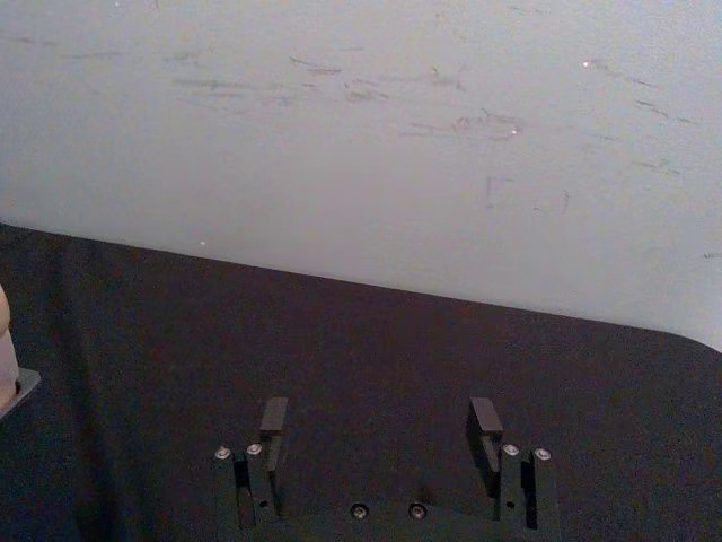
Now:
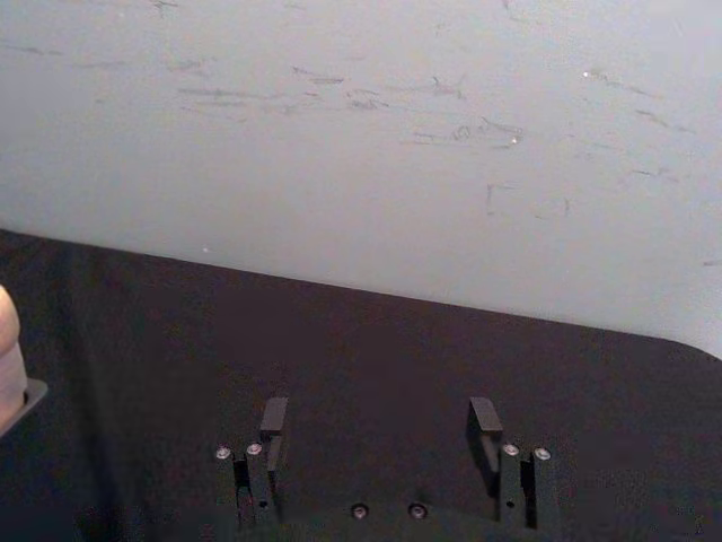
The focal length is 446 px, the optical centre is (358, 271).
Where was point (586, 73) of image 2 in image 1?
[585, 63]
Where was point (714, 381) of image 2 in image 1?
[714, 374]
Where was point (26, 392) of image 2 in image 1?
[18, 382]
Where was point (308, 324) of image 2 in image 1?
[306, 318]
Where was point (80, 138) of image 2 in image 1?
[75, 130]
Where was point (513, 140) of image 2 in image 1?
[513, 131]
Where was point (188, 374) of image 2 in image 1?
[185, 367]
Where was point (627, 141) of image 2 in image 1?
[628, 132]
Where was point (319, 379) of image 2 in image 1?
[317, 373]
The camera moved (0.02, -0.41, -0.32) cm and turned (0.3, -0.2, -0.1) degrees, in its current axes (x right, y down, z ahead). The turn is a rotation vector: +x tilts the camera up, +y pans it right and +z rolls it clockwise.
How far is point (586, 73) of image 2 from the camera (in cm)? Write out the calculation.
Match in image 1: (585, 63)
Lens distortion: small
With the camera's turn undone = (585, 63) rotated by (-0.3, 0.2, 0.1) degrees = (587, 66)
Shift in y = 66 − 73 = -7 px, too small to triangulate
Estimated depth ≈ 30.8 cm
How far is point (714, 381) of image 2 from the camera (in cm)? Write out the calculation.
Match in image 1: (714, 374)
Lens distortion: small
With the camera's turn undone = (714, 374) rotated by (-0.3, 0.2, 0.1) degrees = (717, 377)
Shift in y = 377 − 381 = -4 px, too small to triangulate
Estimated depth ≈ 35.2 cm
